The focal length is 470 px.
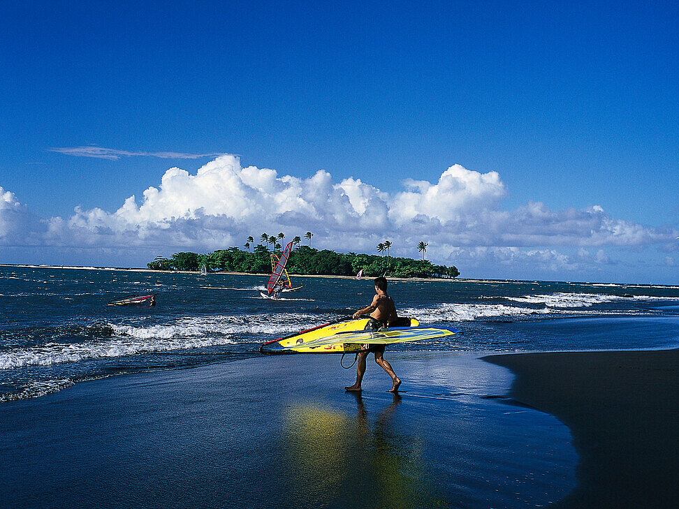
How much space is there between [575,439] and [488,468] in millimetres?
1687

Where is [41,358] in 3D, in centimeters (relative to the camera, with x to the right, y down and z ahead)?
(-721, 253, 1159)

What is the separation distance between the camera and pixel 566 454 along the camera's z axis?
5250 mm

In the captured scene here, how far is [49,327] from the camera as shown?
19.1 meters

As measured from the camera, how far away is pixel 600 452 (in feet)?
17.3

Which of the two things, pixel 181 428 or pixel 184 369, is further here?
pixel 184 369

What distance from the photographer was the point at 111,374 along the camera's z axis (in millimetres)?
10261

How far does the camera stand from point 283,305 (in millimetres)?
37427

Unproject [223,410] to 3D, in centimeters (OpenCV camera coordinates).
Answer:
(-171, 231, 701)

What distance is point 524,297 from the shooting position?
57.4 m

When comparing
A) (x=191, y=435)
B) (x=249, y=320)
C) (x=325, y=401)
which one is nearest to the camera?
(x=191, y=435)

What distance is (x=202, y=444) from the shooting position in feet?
18.1

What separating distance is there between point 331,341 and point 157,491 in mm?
4772

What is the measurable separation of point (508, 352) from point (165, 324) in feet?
45.7

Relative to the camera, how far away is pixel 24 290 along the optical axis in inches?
1915

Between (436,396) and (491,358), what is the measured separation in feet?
17.4

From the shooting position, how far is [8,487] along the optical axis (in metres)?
4.40

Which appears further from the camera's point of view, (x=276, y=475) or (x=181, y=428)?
(x=181, y=428)

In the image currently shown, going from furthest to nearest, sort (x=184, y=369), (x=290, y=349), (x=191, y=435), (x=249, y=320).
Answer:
(x=249, y=320), (x=184, y=369), (x=290, y=349), (x=191, y=435)

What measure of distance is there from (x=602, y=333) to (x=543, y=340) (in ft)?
12.5

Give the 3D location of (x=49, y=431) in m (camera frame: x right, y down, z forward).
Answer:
(-3.68, 2.24, 6.06)

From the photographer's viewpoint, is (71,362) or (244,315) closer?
(71,362)

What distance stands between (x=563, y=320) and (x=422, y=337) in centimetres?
2033
